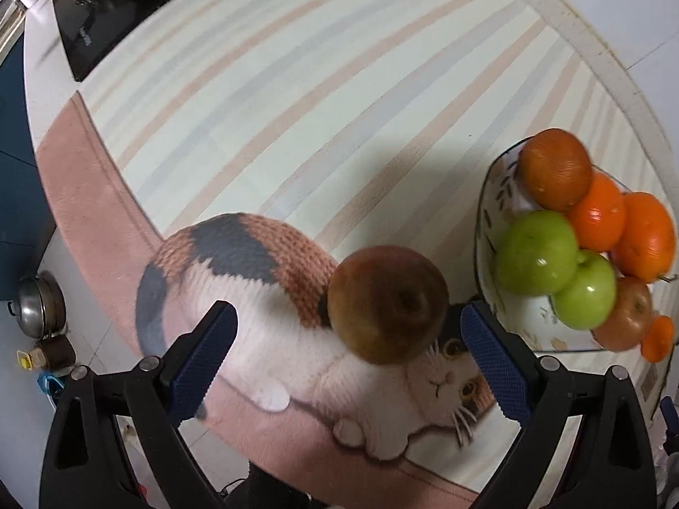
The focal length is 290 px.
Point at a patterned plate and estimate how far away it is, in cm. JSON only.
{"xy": [488, 202], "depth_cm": 16.8}
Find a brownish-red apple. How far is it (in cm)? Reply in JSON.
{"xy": [388, 302], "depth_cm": 12.0}
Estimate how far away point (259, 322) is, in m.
0.166
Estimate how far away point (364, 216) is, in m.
0.182
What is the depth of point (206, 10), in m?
0.198
